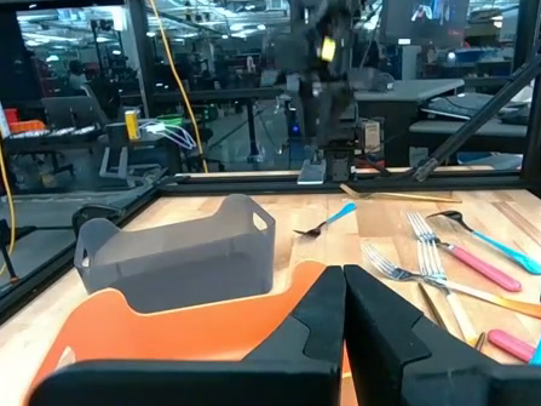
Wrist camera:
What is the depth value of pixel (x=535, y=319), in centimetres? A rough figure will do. 36 cm
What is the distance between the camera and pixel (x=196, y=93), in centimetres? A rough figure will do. 366 cm
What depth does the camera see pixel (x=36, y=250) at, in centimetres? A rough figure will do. 299 cm
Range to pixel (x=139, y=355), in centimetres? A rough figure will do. 33 cm
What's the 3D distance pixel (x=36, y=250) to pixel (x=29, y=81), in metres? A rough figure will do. 1.82 m
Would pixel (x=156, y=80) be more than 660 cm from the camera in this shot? no
